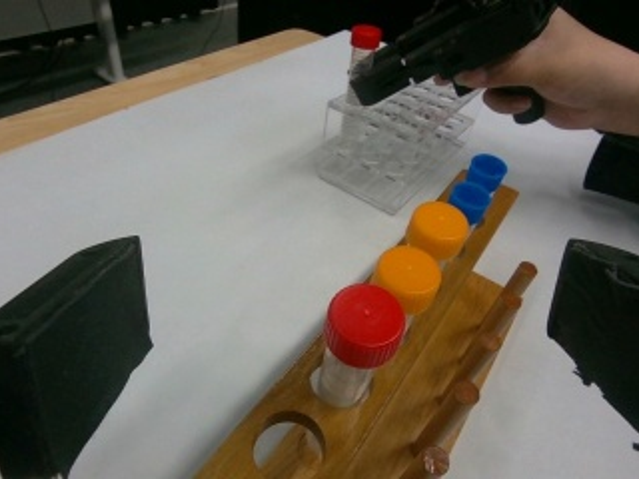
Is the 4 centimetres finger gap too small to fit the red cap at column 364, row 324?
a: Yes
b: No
b
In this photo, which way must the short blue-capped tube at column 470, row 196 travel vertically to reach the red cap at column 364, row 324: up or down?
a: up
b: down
b
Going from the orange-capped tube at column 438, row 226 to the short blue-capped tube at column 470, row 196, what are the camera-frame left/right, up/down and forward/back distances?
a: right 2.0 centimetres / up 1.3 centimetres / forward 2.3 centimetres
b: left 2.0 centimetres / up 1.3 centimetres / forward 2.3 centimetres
a
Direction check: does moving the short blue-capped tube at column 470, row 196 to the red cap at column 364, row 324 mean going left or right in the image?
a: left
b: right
a
